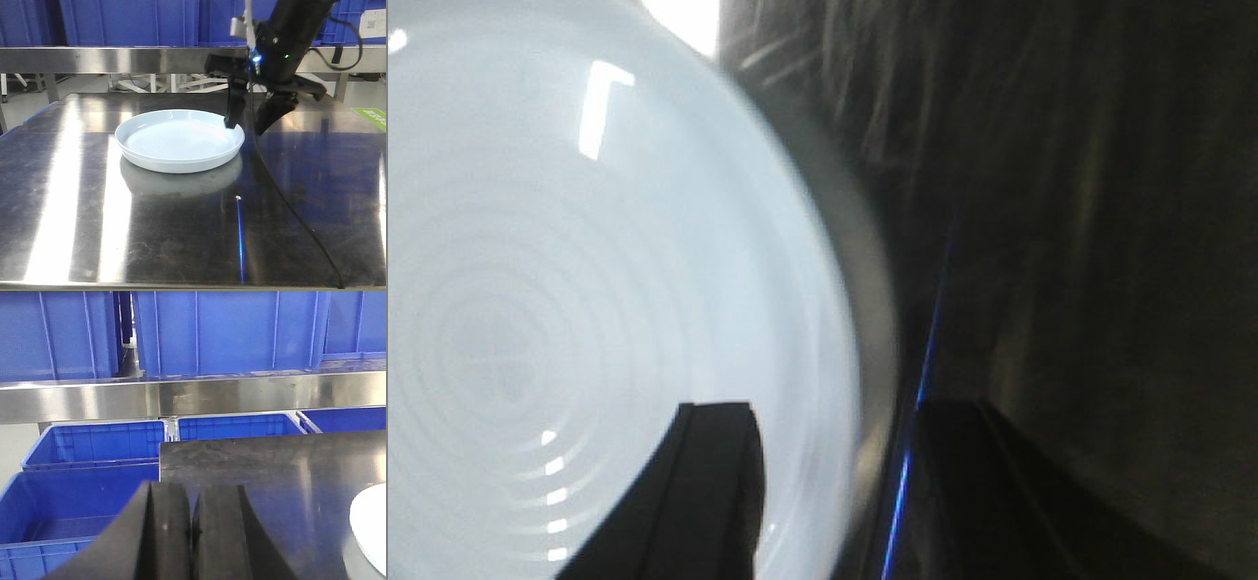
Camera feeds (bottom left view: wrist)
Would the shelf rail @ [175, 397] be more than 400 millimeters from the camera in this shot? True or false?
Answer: true
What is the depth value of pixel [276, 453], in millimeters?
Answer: 603 millimeters
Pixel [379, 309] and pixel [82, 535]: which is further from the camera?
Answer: pixel [82, 535]
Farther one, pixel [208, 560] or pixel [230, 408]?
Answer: pixel [230, 408]
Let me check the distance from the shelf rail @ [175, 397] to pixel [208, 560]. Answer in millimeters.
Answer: 549 millimeters
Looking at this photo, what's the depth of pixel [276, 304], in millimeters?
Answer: 643 millimeters
